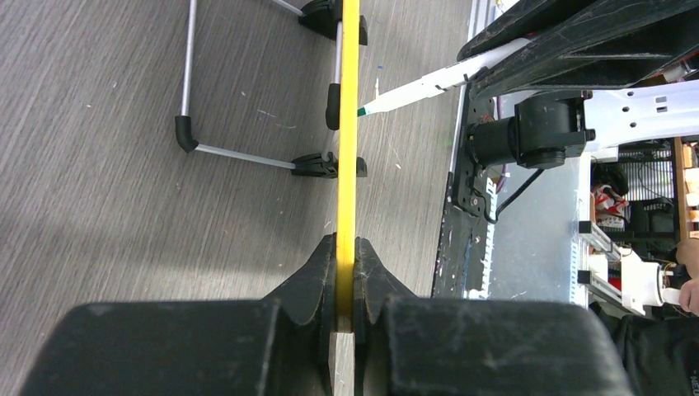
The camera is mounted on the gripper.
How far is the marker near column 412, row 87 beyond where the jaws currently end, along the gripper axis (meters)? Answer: 0.06
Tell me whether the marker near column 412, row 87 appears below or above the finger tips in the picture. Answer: above
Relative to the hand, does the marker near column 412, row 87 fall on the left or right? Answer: right
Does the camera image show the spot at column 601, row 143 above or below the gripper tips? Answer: above
